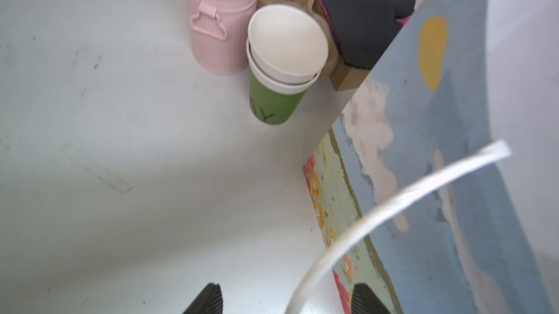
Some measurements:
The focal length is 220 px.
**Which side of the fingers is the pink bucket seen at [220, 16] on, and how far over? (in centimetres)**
The side-to-side move that centers the gripper on the pink bucket is 7.7 centimetres left.

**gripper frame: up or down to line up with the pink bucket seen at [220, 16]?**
In the tool frame, pointing straight at the pink bucket seen at [220, 16] requires the gripper to move up.

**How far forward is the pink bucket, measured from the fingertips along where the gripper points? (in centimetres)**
The gripper's remaining advance to be level with the pink bucket is 24.9 centimetres.

